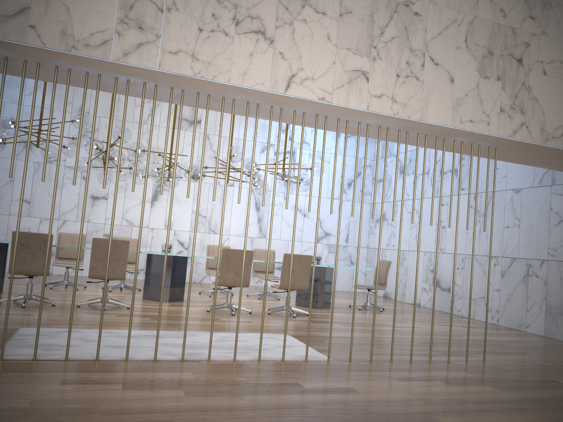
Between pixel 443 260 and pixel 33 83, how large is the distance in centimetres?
999

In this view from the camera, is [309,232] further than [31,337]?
Yes

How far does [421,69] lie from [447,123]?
2.03ft

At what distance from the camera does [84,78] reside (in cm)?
456

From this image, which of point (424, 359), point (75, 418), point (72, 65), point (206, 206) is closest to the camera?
point (75, 418)

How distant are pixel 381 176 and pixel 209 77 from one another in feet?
32.1

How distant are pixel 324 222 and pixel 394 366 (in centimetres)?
852

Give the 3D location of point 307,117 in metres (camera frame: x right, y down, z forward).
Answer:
(0.27, -1.00, 5.22)

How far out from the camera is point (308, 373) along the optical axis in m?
4.34

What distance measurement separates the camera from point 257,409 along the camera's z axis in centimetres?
328

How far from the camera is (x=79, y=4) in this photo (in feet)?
12.9

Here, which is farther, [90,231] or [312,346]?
[90,231]

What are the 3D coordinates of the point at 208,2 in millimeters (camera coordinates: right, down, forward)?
(-641, -1835, 4287)

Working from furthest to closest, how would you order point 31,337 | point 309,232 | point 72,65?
point 309,232, point 31,337, point 72,65

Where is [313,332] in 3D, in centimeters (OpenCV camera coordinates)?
(42, 161, 649)

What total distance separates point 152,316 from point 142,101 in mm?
3371

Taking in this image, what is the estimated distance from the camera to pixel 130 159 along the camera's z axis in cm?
1170

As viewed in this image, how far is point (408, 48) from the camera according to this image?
16.3 ft

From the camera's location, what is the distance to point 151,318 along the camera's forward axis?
6414 millimetres

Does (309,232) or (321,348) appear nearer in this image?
(321,348)

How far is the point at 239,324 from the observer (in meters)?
6.59

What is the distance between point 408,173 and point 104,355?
9509 millimetres

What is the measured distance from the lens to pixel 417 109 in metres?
4.96
